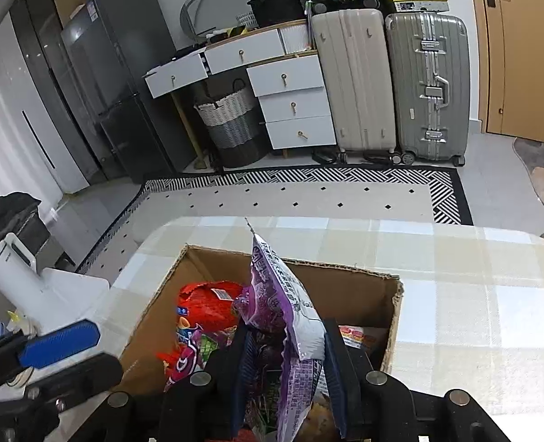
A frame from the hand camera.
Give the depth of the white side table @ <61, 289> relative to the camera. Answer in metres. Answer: Roughly 0.69 m.
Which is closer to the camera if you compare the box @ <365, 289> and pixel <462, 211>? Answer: The box @ <365, 289> is closer.
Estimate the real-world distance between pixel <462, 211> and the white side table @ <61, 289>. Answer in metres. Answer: roughly 1.57 m
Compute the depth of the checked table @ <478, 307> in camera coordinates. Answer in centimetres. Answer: Roughly 24 cm.
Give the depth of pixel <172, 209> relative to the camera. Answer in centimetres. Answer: Looks like 170 cm.
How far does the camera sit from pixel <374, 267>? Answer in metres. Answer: The depth is 0.33 m.
